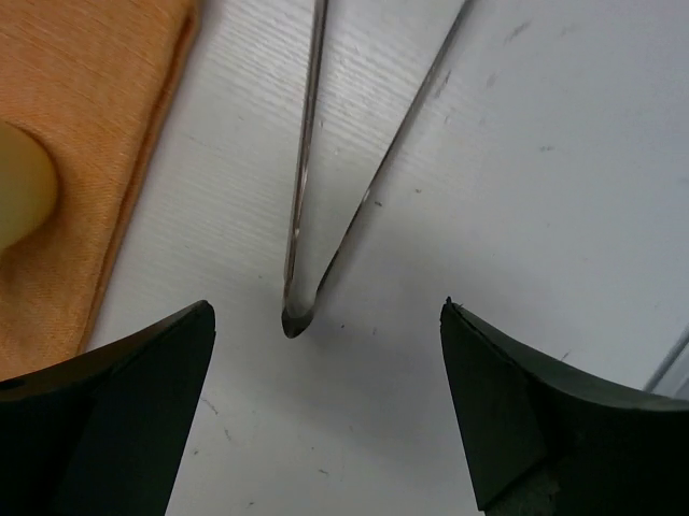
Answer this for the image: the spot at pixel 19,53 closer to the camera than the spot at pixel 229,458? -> Yes
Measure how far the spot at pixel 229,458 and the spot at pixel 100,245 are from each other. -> Around 15.3 cm.
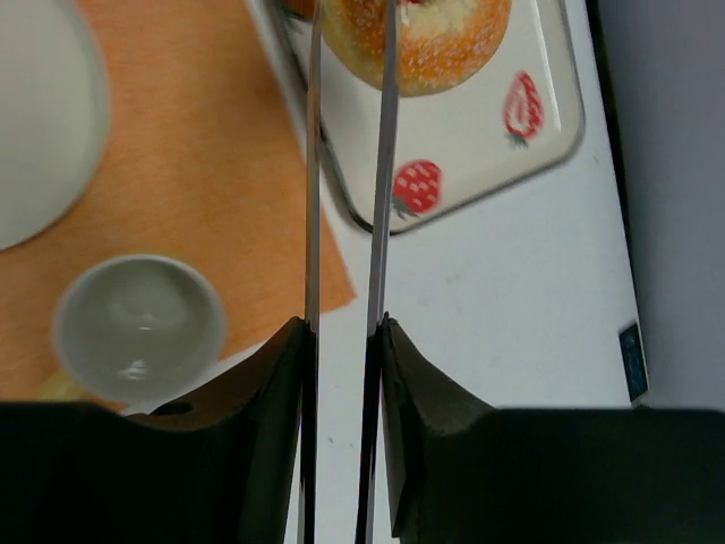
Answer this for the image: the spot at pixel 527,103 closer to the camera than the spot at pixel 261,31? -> No
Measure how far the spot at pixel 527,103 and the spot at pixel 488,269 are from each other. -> Around 16.3 cm.
